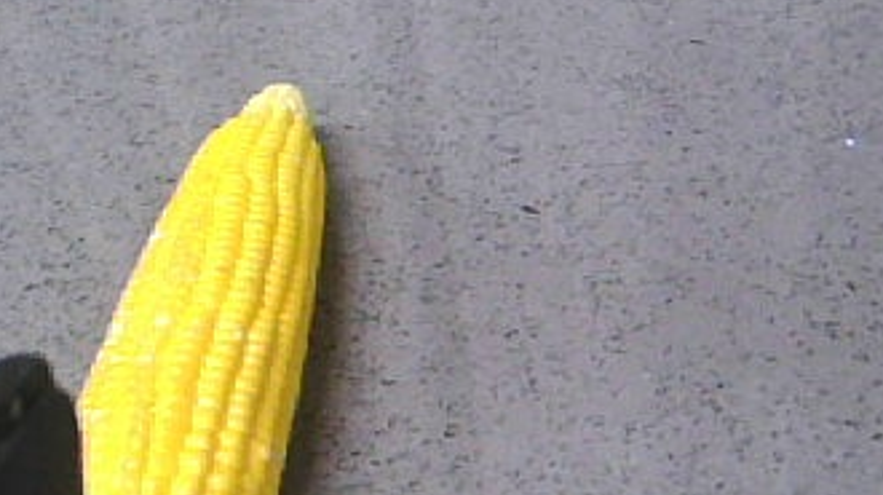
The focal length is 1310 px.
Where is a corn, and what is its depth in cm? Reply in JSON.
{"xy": [191, 389], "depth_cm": 30.7}
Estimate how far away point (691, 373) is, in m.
0.356
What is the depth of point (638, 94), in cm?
45.8
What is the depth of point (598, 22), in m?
0.497
